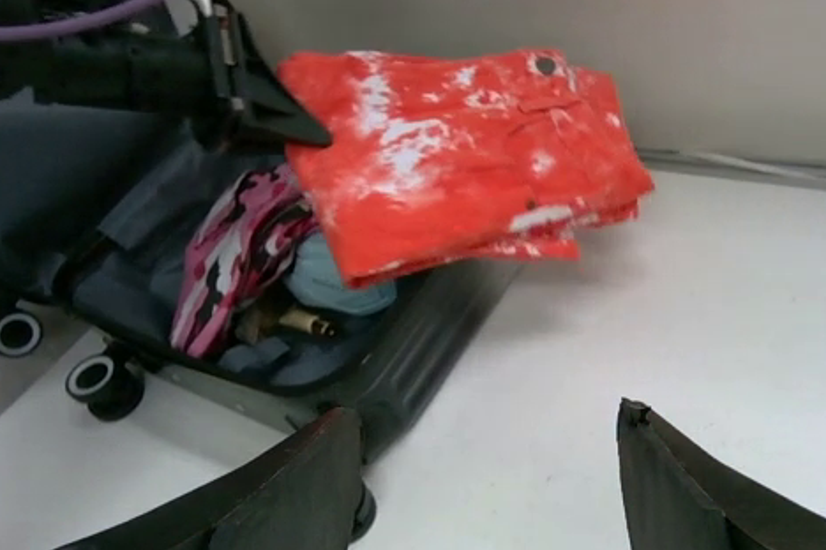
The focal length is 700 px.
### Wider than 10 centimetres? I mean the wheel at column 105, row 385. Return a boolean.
false

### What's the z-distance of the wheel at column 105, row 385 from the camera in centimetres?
67.9 centimetres

